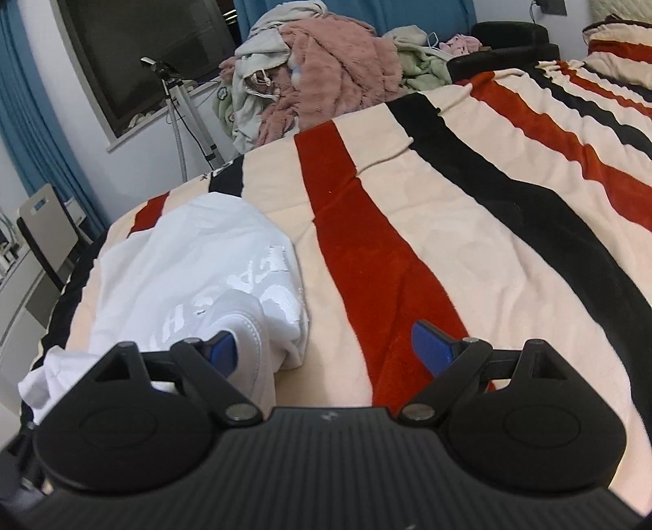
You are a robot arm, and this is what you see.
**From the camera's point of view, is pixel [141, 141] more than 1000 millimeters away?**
yes

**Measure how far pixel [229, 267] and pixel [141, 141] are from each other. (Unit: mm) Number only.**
1639

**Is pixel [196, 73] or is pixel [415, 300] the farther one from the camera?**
pixel [196, 73]

